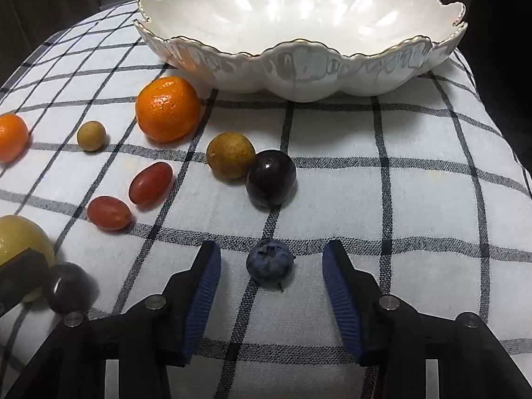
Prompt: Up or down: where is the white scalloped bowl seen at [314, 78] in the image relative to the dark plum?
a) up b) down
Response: a

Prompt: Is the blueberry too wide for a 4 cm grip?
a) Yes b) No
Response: b

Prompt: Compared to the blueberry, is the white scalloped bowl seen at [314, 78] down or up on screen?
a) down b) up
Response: b

